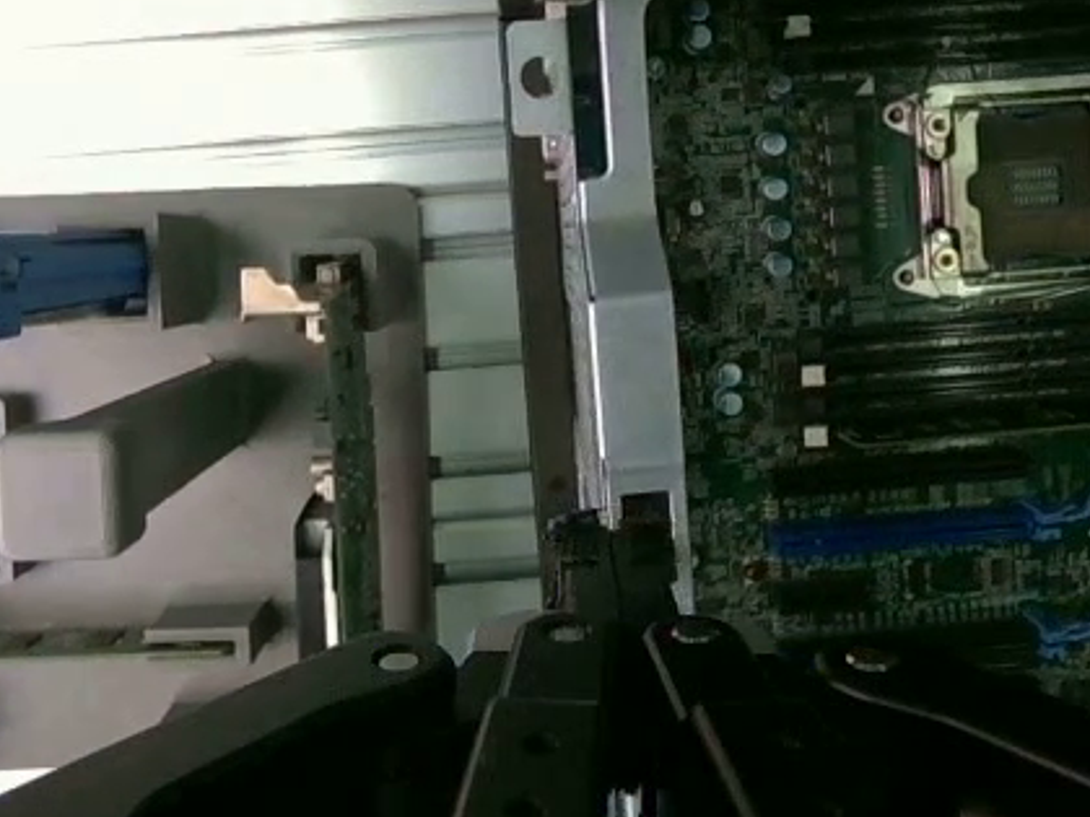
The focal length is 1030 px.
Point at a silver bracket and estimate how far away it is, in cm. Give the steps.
Pixel: (535, 42)
Edge pixels: (536, 22), (541, 136)
Span in the image = √((541 − 536)² + (136 − 22)²) = 114 px
Actual span ≈ 2.4 cm
Depth = focal length × actual span ÷ span in the image = 1030 × 2.4 ÷ 114 = 21.7 cm
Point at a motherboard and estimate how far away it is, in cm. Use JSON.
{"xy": [1026, 195], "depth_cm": 35.0}
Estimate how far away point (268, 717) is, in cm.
9.1
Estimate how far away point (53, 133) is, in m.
0.369
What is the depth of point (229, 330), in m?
0.365
